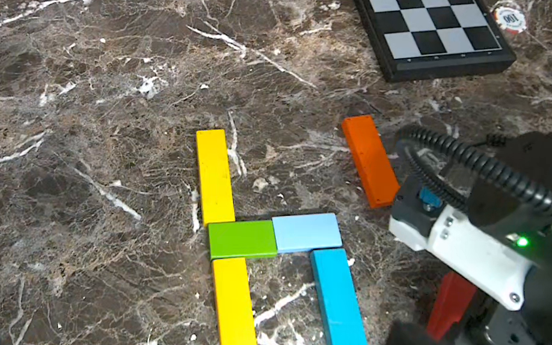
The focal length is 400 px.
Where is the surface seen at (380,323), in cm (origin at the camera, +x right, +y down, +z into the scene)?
(8.4, 11.9, 40.1)

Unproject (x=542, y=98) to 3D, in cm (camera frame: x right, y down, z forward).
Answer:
(29.6, -8.6, 53.7)

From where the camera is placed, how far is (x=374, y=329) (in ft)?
1.305

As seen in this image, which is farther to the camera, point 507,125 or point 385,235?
point 507,125

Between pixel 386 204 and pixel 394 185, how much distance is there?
20mm

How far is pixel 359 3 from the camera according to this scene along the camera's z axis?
526 millimetres

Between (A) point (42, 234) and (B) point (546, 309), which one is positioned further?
(A) point (42, 234)

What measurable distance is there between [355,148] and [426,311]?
148mm

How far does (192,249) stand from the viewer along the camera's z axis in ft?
1.255

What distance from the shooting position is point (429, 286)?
16.65 inches

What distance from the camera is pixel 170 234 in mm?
383

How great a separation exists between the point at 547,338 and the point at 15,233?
0.402m

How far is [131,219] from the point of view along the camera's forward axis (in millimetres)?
379

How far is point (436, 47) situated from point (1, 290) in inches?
19.97

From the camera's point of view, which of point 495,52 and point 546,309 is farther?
point 495,52

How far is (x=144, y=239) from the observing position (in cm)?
37.5

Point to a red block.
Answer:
(448, 307)

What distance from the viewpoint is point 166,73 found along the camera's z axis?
444mm
